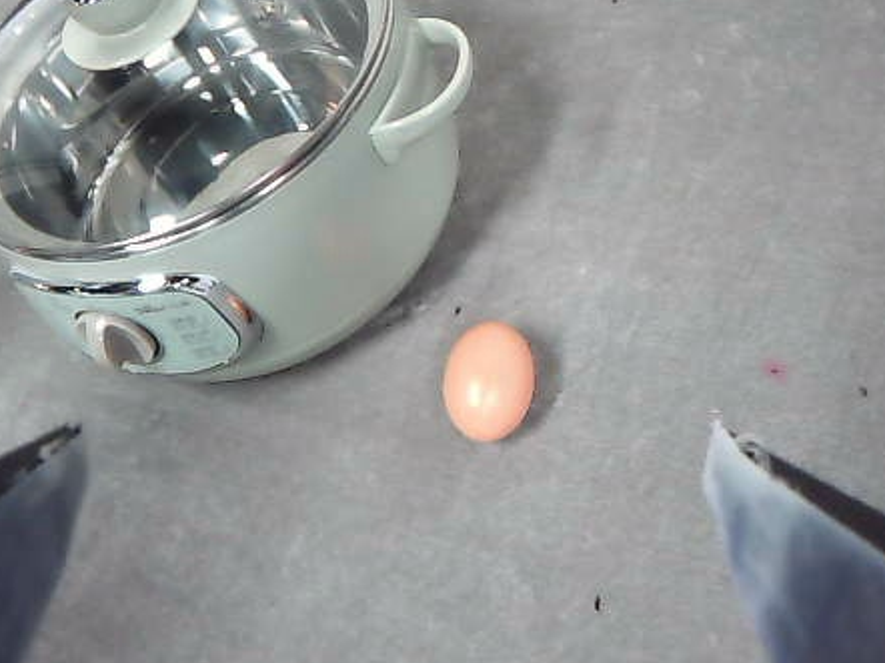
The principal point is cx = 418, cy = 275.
### Give the coordinates of the egg relative to where the fingertips meet when the gripper is closed, in m, camera axes x right, y down, z forward.
(0.031, 0.018, 0.288)

### Express the lid's location in a fingertip-centered frame whose axes match the camera (x right, y down, z forward). Units: m.
(-0.127, -0.155, 0.387)

